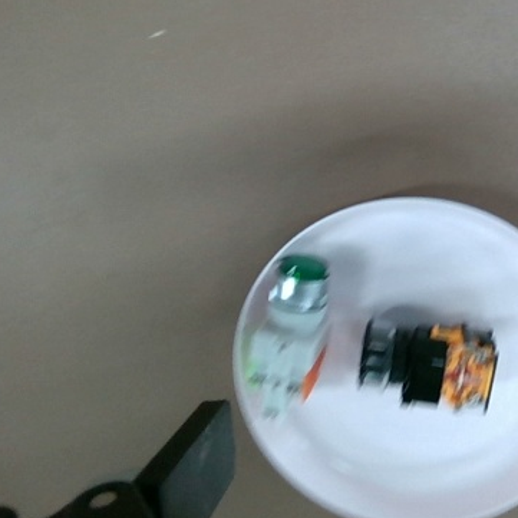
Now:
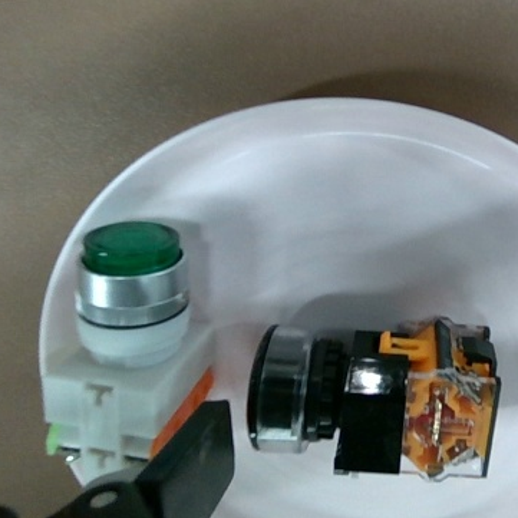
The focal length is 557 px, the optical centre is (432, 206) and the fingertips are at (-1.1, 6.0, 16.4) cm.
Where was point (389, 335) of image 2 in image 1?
[437, 326]
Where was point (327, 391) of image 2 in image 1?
[403, 355]
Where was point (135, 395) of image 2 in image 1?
[301, 348]
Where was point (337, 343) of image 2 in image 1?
[407, 332]
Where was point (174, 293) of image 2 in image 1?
[322, 295]
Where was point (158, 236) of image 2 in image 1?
[315, 263]
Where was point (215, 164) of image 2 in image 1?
[347, 226]
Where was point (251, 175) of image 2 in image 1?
[365, 234]
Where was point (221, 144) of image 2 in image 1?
[353, 217]
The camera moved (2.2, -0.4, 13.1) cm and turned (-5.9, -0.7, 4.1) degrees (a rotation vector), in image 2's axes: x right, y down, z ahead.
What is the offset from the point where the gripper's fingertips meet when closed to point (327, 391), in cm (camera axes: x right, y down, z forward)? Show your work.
Same point in image 1: (403, 355)
Lens distortion: small
With the camera's turn undone = (403, 355) rotated by (5.9, 0.7, -4.1) degrees = (419, 296)
Parallax in y = 296 − 391 = -95 px
Pixels from centre = 296 − 206 = 90 px
Depth = (focal length × move down − pixels from centre × move ahead) / parallax = (557 × (-0.4) − 90 × 13.1) / (-95) = (-222.8 − 1179) / (-95) = -1401.8 / (-95) = 14.8 cm
Right of the camera = (x − centre x) × depth / focal length = (327 − 432) × 14.8 / 557 = -2.8 cm
Down from the camera = (y − centre y) × depth / focal length = (391 − 206) × 14.8 / 557 = 4.9 cm
Offset = (right, down, depth) − fingertips = (-2.8, 4.9, 14.8) − (-1.1, 6.0, 16.4) = (-1.7, -1.1, -1.6) cm
Is that point where the fingertips would close? maybe
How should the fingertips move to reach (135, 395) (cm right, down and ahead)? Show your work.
Same point in image 1: (301, 348)
Lens distortion: small
With the camera's turn undone = (301, 348) rotated by (5.9, 0.7, -4.1) degrees = (319, 296)
Parallax in x = 319 − 135 = 184 px
Pixels from centre = 319 − 432 = -113 px
Depth = (focal length × move right − pixels from centre × move ahead) / parallax = (557 × 2.2 − (-113) × 13.1) / 184 = (1225.4 − (-1480.3)) / 184 = 2705.7 / 184 = 14.7 cm
Right of the camera = (x − centre x) × depth / focal length = (135 − 432) × 14.7 / 557 = -7.8 cm
Down from the camera = (y − centre y) × depth / focal length = (395 − 206) × 14.7 / 557 = 5.0 cm
Offset = (right, down, depth) − fingertips = (-7.8, 5.0, 14.7) − (-1.1, 6.0, 16.4) = (-6.7, -1.0, -1.7) cm
Is that point where the fingertips would close? no
